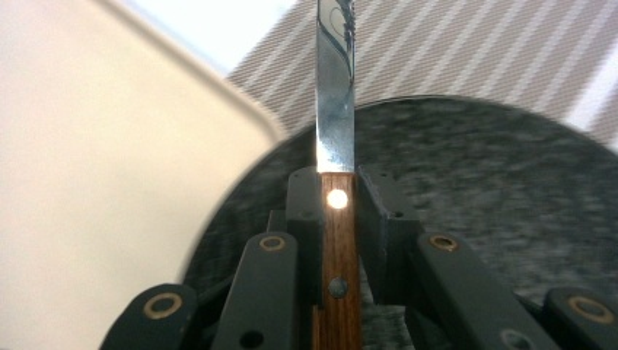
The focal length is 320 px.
> The surface at x=602, y=72 from the surface at x=241, y=61, distance? Tell me briefly.
Roughly 18.4 cm in a straight line.
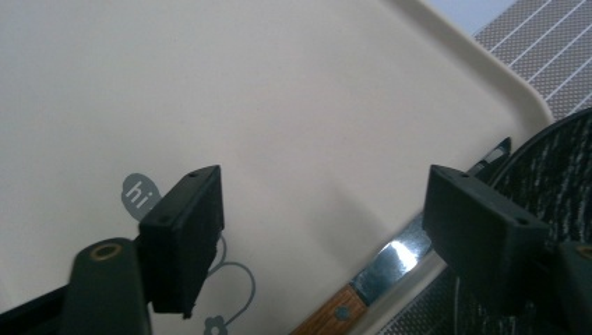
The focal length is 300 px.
> The surface at x=511, y=215 from the surface at x=229, y=309, distance? Tell me briefly.
Roughly 12.0 cm in a straight line.
